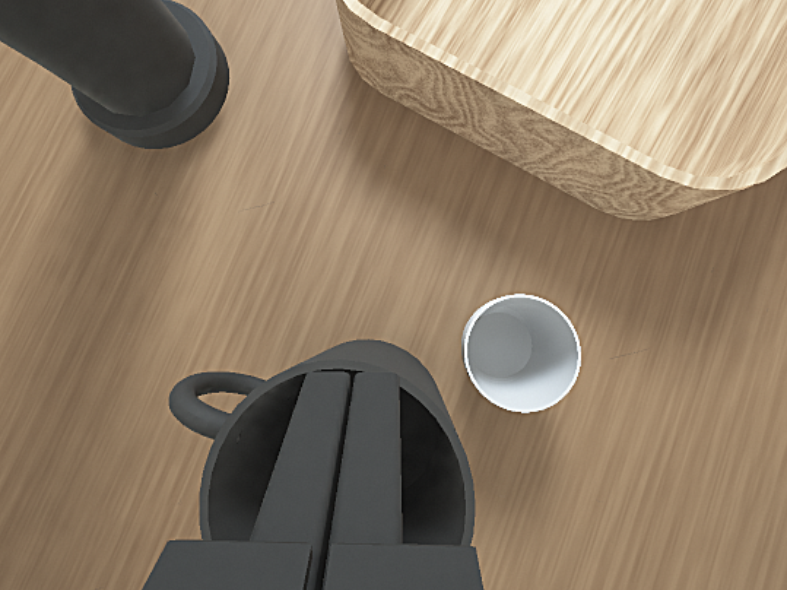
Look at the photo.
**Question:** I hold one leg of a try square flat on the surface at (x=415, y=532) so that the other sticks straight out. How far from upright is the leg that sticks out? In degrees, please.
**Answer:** Around 90 degrees.

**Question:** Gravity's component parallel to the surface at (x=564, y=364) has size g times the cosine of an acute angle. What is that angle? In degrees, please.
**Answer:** Around 4 degrees.

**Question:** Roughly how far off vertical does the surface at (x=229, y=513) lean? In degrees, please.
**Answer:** Around 0 degrees.

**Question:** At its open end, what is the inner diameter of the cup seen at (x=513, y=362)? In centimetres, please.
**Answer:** Around 5 centimetres.

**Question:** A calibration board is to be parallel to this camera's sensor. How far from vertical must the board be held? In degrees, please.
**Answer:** Around 87 degrees.

